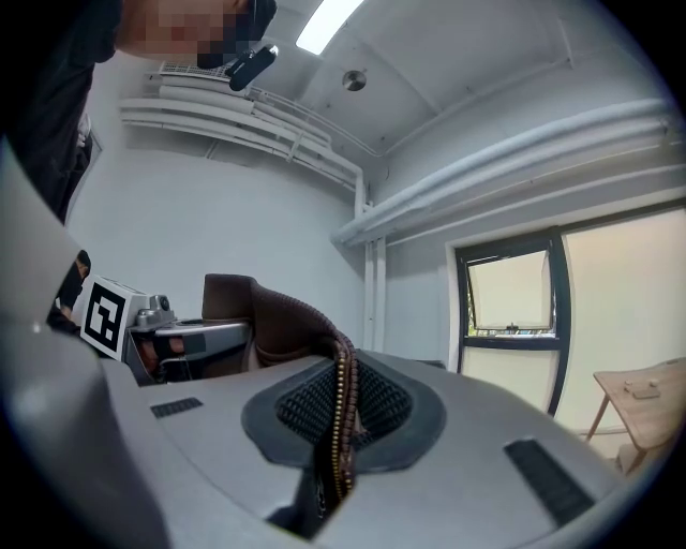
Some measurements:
Depth estimate for point (x=239, y=174), please.
4.6 feet
I want to know how far point (x=337, y=161) is from the camera.
5.2 feet
Is point (x=397, y=251) more in the foreground than point (x=206, y=249)? Write 1 for yes and 0 for no.
0
Please report the distance between the lens and point (x=263, y=147).
4.3 feet
